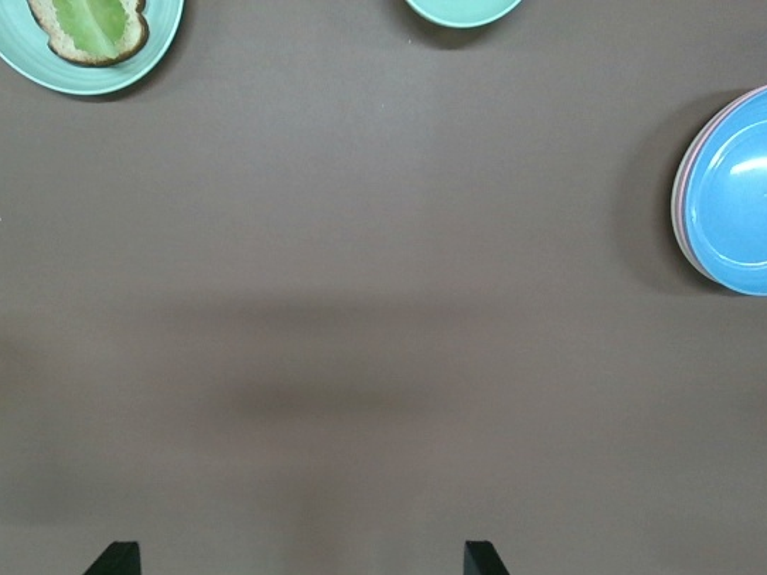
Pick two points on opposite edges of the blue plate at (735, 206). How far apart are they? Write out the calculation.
Actual size ≈ 17.8 cm
Opposite edges: (735, 106), (735, 289)
Size in the image = 289 − 106 = 183 px
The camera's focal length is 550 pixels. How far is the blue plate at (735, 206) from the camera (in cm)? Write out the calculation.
Depth = focal length × actual size / size in the image = 550 × 17.8 / 183 = 53.5 cm
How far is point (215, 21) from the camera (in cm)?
50.7
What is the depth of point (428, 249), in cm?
57.1
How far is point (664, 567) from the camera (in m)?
0.69
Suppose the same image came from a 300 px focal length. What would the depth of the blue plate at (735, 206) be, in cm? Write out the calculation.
Depth = focal length × actual size / size in the image = 300 × 17.8 / 183 = 29.2 cm
